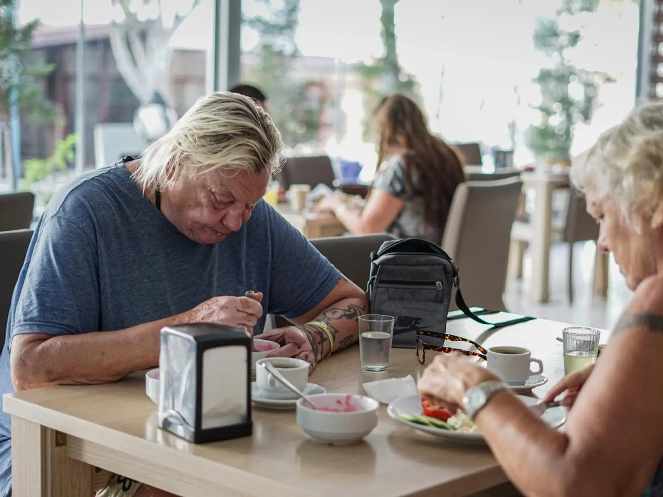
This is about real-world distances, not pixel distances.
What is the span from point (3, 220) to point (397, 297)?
1.45 metres

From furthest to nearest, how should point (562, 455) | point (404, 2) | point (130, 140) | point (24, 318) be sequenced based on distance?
point (404, 2) > point (130, 140) > point (24, 318) > point (562, 455)

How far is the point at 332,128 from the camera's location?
22.9 feet

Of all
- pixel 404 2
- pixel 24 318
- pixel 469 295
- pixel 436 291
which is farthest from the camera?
pixel 404 2

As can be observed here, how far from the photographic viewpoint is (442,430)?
1.30m

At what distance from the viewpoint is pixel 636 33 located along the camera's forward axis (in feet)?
27.5

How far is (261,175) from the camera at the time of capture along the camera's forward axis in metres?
1.82

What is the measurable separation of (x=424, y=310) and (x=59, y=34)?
374cm

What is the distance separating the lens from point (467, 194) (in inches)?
139

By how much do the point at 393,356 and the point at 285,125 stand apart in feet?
16.1

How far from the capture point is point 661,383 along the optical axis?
1.09m

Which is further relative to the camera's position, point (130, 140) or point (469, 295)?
point (130, 140)

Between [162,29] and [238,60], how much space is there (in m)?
0.47

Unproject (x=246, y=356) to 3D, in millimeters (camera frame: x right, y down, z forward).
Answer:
(-113, 143, 1299)

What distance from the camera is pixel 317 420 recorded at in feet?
4.18

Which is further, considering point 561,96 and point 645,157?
point 561,96

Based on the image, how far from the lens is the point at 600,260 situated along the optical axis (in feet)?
19.7

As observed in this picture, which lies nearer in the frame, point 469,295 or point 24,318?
point 24,318

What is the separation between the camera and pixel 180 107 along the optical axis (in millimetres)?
5836

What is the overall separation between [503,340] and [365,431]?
0.73m

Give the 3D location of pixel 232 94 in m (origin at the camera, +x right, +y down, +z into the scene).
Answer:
(-0.18, -0.29, 1.82)

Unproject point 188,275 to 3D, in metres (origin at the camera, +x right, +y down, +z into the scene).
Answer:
(-0.27, 0.05, 1.86)

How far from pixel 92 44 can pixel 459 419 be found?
4.40 meters
